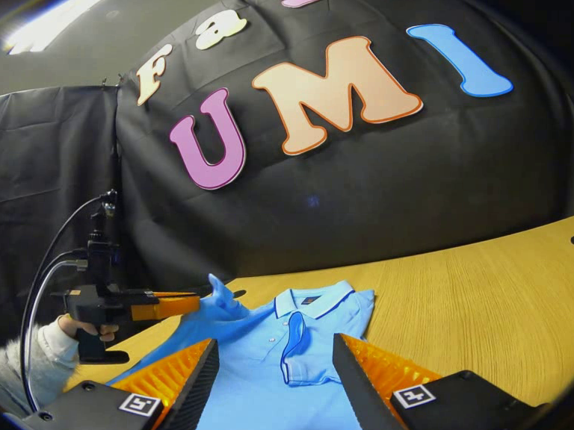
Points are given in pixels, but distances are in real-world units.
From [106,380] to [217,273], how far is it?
55.3 centimetres

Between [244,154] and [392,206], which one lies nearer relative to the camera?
[392,206]

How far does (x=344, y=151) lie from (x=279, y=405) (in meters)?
0.559

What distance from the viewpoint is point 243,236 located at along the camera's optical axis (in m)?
0.698

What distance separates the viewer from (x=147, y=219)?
0.833 meters

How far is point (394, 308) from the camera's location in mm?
331

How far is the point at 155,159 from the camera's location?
0.761 meters

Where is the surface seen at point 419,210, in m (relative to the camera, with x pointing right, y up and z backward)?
(0.309, 0.018, -0.496)

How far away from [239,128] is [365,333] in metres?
0.622

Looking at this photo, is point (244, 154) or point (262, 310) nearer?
point (262, 310)

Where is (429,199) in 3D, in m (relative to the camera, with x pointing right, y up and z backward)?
(0.327, 0.048, -0.480)

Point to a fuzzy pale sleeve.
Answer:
[12, 357]

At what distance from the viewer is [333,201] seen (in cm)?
57.7

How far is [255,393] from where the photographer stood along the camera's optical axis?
213 mm

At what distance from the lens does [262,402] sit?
19.3 cm

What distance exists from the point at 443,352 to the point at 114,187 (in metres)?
1.167

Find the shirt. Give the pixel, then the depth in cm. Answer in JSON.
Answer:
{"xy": [272, 410], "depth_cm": 17.7}

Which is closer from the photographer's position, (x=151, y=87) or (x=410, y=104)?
(x=410, y=104)

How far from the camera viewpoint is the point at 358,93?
0.489m
